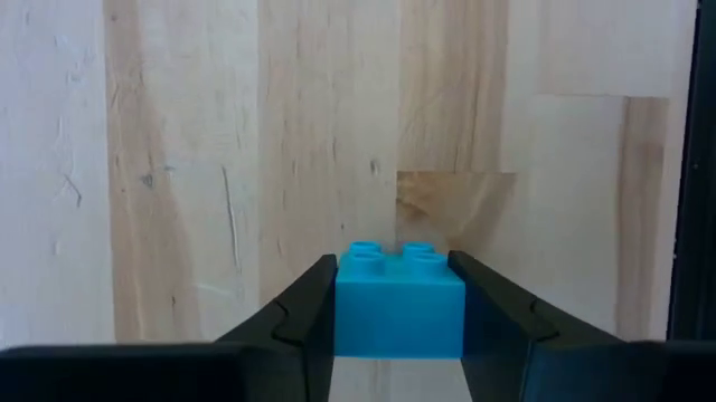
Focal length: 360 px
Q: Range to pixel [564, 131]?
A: About 12.0cm from the camera.
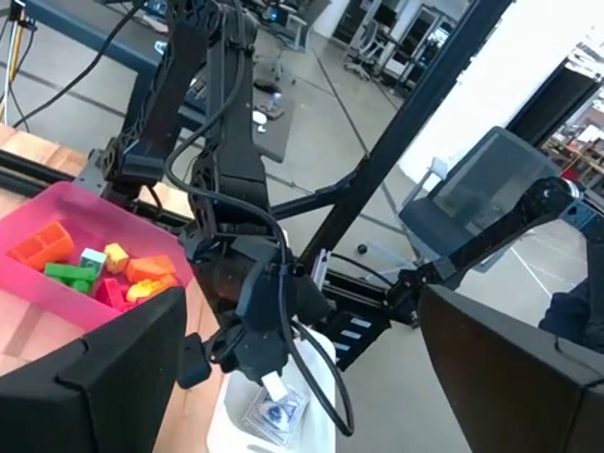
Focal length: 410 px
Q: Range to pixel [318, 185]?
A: About 327.7cm from the camera.
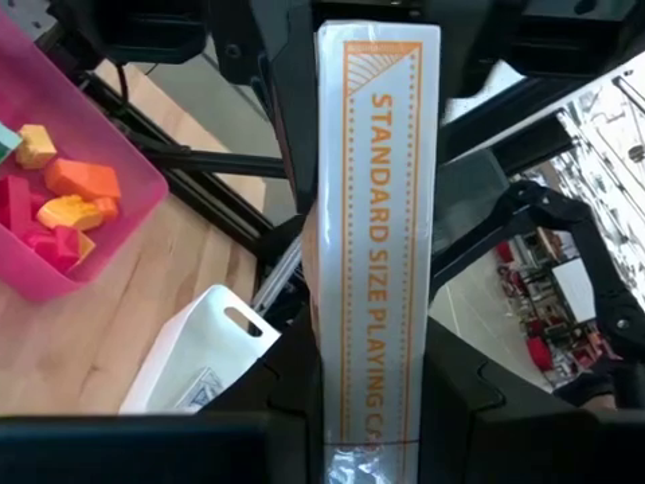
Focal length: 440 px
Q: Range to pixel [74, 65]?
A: About 47.9cm from the camera.
